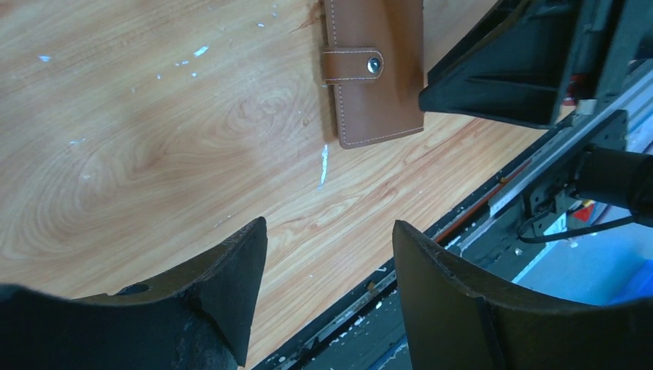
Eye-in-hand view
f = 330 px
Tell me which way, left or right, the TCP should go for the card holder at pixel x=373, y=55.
Right
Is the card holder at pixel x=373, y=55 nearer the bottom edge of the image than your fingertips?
No
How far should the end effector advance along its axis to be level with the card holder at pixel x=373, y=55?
About 12.3 cm
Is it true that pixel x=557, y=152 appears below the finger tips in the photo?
No
